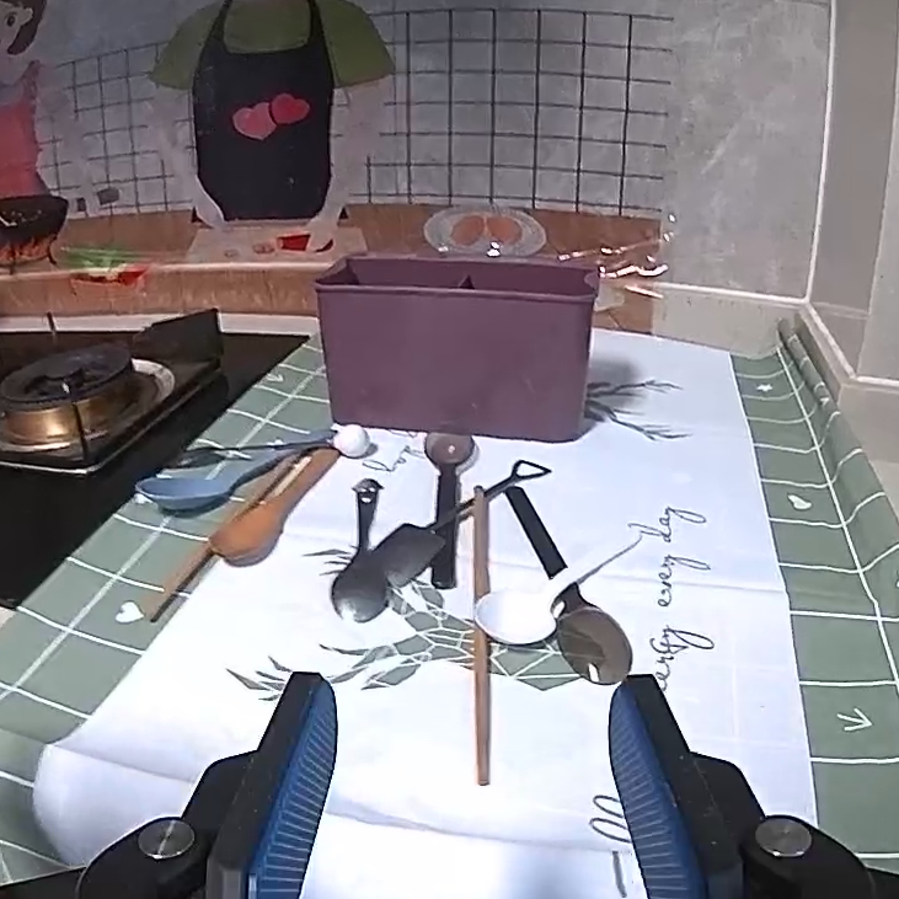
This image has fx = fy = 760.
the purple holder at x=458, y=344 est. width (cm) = 18.3
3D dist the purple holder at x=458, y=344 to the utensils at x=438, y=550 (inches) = 6.2
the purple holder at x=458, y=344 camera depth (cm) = 48.9
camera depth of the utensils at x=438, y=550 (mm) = 399
